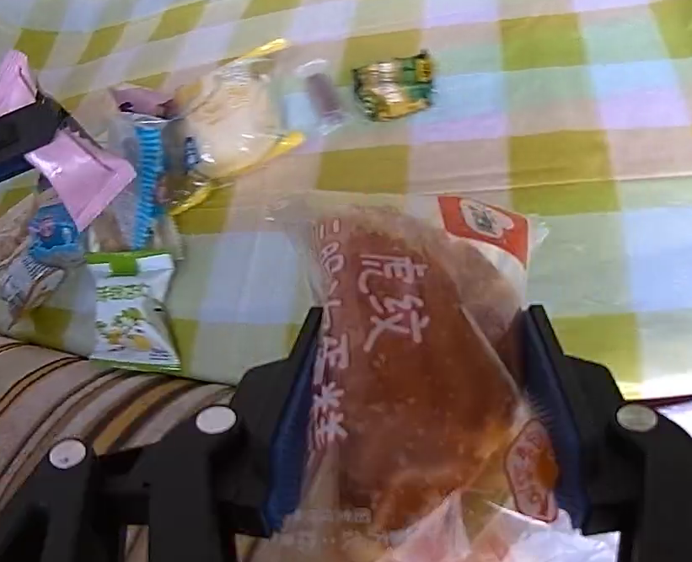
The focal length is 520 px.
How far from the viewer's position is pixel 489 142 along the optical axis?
0.278 meters

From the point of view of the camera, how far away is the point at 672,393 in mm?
198

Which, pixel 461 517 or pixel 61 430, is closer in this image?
pixel 461 517

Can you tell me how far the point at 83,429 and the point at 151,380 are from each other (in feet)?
0.174

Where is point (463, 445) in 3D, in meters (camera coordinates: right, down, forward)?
(0.021, 0.032, 0.095)

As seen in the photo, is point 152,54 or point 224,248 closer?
point 224,248

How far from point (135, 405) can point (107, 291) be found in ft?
0.232

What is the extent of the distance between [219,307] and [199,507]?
227 mm

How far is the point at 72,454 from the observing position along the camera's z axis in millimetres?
76

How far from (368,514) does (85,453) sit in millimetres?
52

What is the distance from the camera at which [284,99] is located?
1.135 feet

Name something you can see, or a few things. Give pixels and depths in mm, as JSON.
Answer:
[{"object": "small green wrapper", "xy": [395, 85], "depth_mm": 291}]

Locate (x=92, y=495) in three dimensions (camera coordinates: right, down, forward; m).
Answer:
(-0.041, 0.035, 0.071)

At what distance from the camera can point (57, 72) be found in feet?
1.626

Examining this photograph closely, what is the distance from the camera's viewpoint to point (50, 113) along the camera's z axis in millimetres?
179

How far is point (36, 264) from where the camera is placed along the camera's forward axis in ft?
1.063

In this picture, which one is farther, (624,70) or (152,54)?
(152,54)

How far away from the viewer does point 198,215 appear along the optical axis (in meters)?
0.323
